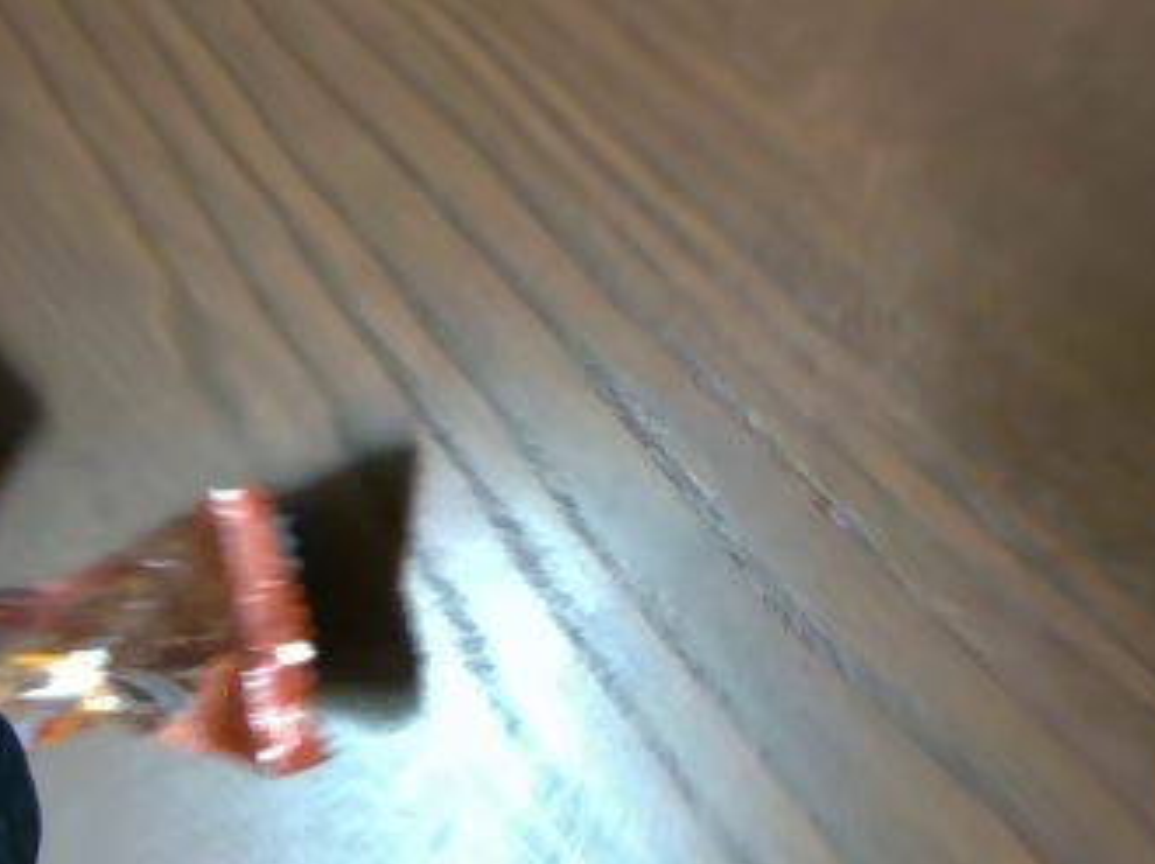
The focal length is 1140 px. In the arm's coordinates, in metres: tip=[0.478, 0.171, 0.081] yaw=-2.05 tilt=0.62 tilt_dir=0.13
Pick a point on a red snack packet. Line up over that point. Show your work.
Red snack packet: pixel (152, 648)
Where the gripper would land: (795, 627)
Gap right in the image ~ -0.107 m
Gap up in the image ~ -0.007 m
Image right, in the arm's axes = (cos(yaw), sin(yaw)) = (cos(-2.05), sin(-2.05)) = (-0.461, -0.887)
Image up, in the arm's axes = (-sin(yaw), cos(yaw)) = (0.887, -0.461)
Move = gap right * image right + gap up * image up = -0.107 * (-0.461, -0.887) + (-0.007) * (0.887, -0.461) = (0.043, 0.098) m
Target = tip + move = (0.478, 0.171) + (0.043, 0.098) = (0.521, 0.269) m
Distance to move = sqrt(0.043**2 + 0.098**2) = 0.107 m
Lined up before the move (within 0.02 m)? 0.107 >= 0.02, so no
